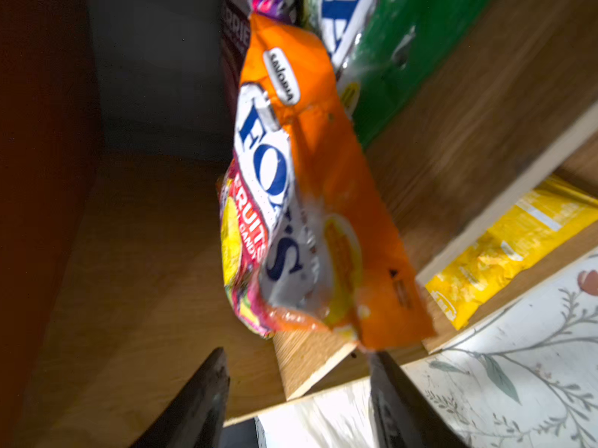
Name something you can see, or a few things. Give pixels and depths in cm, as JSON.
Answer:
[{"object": "green packet", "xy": [389, 65], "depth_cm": 8.7}, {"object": "orange candy packet", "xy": [319, 194], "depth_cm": 8.7}, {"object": "yellow packet", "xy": [517, 248], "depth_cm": 16.5}]

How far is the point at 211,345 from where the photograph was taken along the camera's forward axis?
176 mm

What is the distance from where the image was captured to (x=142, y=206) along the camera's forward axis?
0.23m

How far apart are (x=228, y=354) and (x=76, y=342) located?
0.09m

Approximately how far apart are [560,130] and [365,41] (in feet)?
0.21

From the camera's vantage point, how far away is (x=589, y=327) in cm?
16.2

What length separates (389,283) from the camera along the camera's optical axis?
0.07 metres

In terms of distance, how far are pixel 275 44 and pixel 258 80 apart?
1.4 cm

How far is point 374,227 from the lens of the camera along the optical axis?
0.256ft

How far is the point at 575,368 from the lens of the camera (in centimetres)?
16.8

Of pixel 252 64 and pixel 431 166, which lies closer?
pixel 431 166

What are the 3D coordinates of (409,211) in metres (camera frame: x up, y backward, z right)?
(0.004, -0.089, 0.039)

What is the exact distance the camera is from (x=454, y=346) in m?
0.24

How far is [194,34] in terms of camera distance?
225 millimetres

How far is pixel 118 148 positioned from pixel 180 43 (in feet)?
0.40

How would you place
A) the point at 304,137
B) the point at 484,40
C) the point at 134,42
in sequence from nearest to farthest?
the point at 484,40 → the point at 304,137 → the point at 134,42

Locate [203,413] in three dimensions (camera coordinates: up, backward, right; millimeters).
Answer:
(-50, -72, -27)

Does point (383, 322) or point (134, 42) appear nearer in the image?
point (383, 322)
